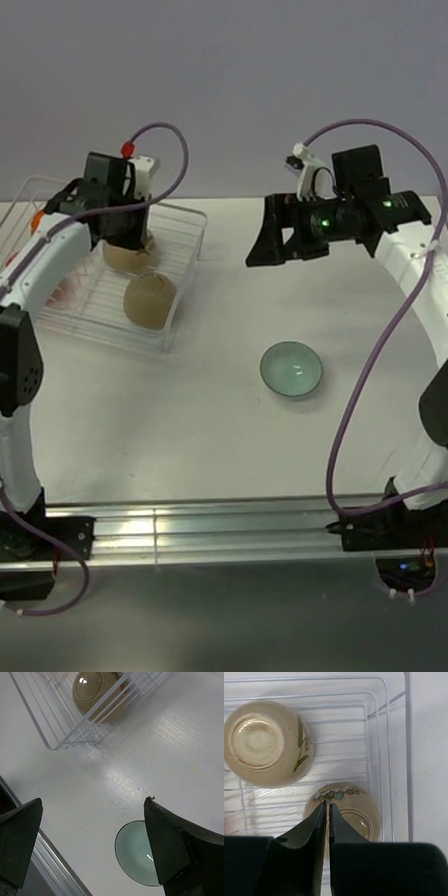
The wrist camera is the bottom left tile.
**Does aligning the hand with the pale teal bowl at 136,855 involve moving right?**
yes

**My fingers vs the metal rail at 61,872: how far apart, left to right? Tell me briefly.**
Roughly 94 millimeters to the left.

**Tool tip moves 100 millimeters along its heading. Still short of the metal rail at 61,872 afterwards?**
no

**The pale teal bowl at 136,855 — how far ahead of the fingertips along the approach axis? Tell me briefly.**
About 40 millimeters, forward only.

